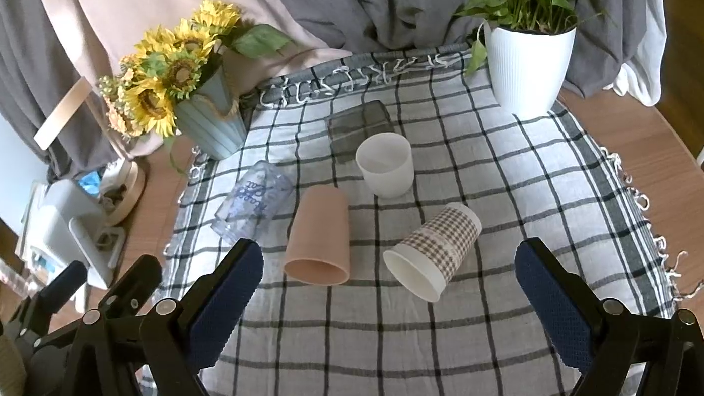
**is the white cup near column 385, row 164 more than 100 millimeters across
Format: JSON**
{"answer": false}

**Would you say the checked cloth near column 384, row 350 is farther from the viewer than the sunflower pot near column 211, row 124, or closer to the viewer? Format: JSON**
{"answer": "closer"}

**Locate the white plant pot near column 530, row 74 first; is the checked cloth near column 384, row 350 on its left or right side in the image? Format: JSON**
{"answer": "left"}

**depth check: moving the sunflower pot near column 211, row 124 to the pink cup near column 320, row 237, does it go closer to the camera or farther from it? Format: JSON**
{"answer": "closer"}

**Which direction, right or left, would a robot push the checked cloth near column 384, row 350 to get it to the sunflower pot near column 211, row 124? Format: JSON**
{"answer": "left"}

